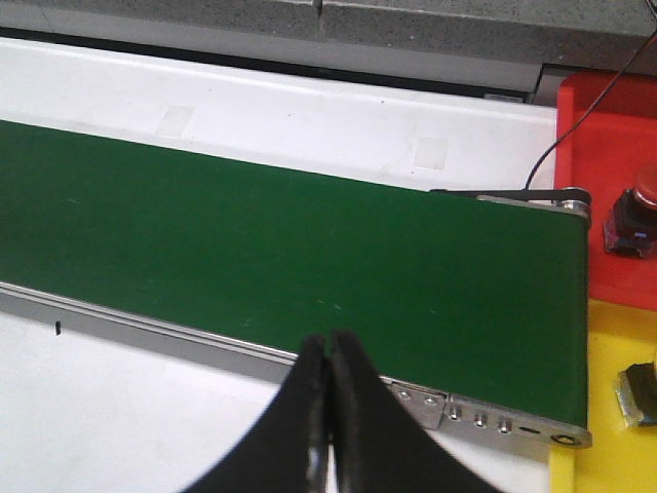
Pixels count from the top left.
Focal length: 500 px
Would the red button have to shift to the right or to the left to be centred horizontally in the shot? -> left
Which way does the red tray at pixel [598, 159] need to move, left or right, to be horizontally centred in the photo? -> left
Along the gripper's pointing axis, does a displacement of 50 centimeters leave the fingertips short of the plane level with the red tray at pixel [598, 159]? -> no
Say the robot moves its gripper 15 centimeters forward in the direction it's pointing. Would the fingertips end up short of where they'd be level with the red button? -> yes
